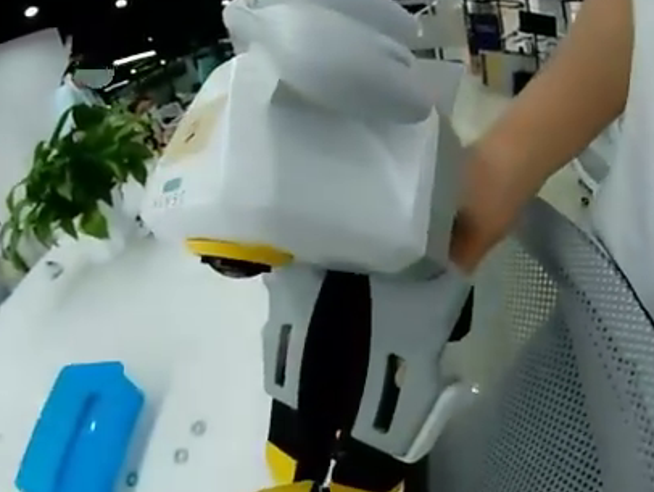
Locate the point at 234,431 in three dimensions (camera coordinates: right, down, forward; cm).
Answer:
(-8.2, 15.8, 25.5)

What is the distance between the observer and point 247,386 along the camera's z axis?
29.3 cm

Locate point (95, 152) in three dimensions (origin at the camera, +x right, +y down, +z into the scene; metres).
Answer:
(-0.423, -0.199, 0.514)

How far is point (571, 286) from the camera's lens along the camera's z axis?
15.7 cm

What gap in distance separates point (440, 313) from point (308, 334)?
53 millimetres

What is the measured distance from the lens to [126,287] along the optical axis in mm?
508

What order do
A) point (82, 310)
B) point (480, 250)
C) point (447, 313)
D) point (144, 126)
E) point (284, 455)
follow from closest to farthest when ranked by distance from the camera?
point (447, 313) → point (284, 455) → point (480, 250) → point (82, 310) → point (144, 126)

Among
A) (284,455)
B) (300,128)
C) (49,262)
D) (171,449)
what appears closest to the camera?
(300,128)

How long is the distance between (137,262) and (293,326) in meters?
0.56

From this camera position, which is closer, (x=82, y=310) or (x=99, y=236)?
(x=82, y=310)

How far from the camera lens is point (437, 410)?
0.09 meters

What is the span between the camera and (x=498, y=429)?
198 mm

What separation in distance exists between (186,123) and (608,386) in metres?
0.21

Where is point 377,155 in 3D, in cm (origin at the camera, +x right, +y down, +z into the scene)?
(1.0, -1.9, 6.8)

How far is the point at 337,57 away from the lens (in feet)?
0.17

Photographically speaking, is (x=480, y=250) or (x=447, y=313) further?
(x=480, y=250)

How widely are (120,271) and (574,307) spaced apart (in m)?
0.68

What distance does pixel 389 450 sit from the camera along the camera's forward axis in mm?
95

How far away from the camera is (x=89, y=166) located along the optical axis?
50.7cm

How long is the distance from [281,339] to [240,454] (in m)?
0.17

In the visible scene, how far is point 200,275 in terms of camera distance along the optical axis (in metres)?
0.47

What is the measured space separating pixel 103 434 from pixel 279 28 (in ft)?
1.29

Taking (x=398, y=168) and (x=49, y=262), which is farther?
(x=49, y=262)
